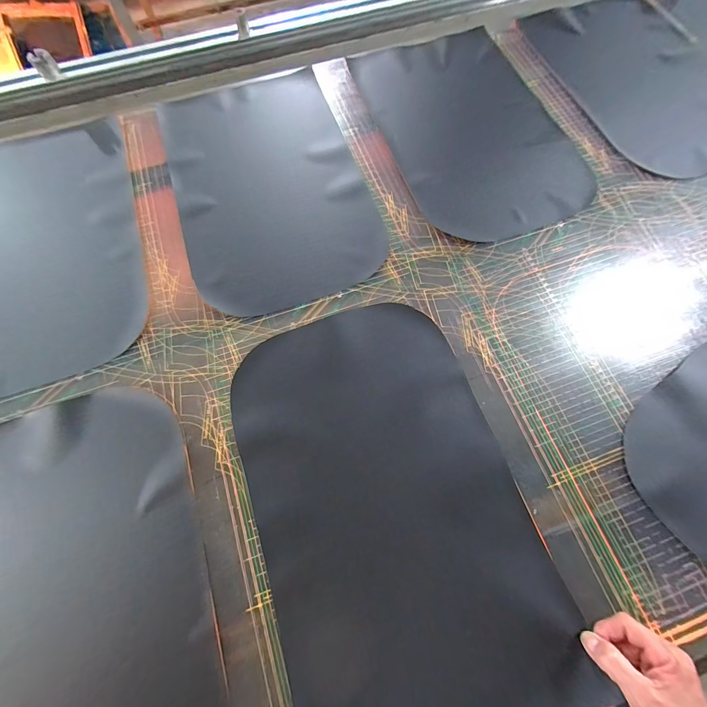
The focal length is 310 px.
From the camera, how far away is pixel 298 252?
52.2cm

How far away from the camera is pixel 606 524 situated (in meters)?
0.384

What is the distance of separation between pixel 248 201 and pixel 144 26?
204.9 centimetres

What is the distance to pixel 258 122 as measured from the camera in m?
0.598

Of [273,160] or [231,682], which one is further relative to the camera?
[273,160]

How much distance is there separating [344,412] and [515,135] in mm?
614

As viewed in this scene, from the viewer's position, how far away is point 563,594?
0.356 metres

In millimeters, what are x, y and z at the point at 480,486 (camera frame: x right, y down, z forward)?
(171, 179, 417)

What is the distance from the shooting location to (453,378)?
17.62 inches

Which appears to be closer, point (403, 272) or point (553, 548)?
point (553, 548)

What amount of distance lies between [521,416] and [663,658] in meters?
0.253

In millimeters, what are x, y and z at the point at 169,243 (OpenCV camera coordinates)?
(-307, -184, 518)

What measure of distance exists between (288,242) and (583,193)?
0.519m

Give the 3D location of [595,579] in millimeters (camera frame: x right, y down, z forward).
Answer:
(285, 266, 366)

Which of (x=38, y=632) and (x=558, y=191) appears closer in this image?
(x=38, y=632)

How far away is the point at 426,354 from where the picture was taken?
464mm

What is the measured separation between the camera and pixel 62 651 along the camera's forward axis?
35.4 centimetres

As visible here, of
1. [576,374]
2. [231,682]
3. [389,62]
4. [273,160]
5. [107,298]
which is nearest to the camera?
[231,682]

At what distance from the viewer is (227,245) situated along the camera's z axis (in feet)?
1.715

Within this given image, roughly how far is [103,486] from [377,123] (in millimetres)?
740

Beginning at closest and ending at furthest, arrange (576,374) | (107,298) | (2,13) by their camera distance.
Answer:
(576,374) → (107,298) → (2,13)

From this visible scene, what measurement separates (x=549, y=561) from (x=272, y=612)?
1.093ft

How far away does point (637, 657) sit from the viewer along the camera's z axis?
1.050 ft
